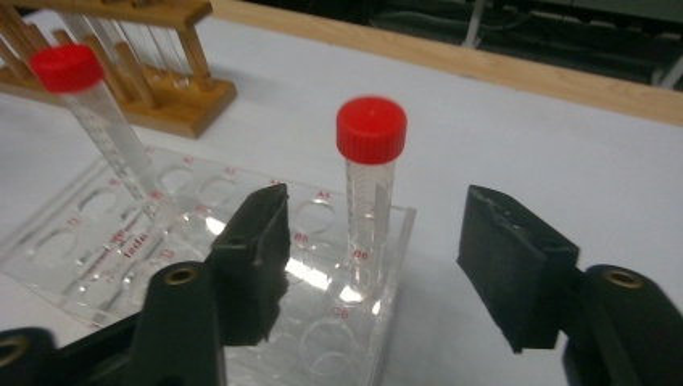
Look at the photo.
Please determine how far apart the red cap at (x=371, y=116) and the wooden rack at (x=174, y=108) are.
24.9 centimeters.

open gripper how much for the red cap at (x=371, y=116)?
1.9 centimeters.

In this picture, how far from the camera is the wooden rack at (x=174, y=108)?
29.3 centimeters.

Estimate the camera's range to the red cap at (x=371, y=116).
10.0 centimeters.

